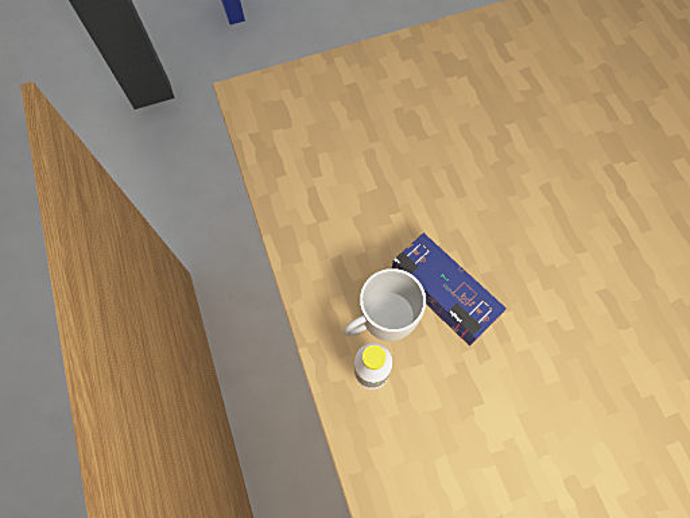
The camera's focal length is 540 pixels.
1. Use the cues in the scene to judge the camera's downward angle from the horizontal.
68°
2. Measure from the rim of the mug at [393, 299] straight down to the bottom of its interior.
0.081 meters
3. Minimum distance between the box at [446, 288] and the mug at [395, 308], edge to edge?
0.009 meters
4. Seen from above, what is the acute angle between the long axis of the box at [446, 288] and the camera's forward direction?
41°
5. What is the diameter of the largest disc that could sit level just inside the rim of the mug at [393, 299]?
0.084 meters
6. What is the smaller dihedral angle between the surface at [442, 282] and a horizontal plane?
0°
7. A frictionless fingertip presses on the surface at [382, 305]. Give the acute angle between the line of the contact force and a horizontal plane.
90°
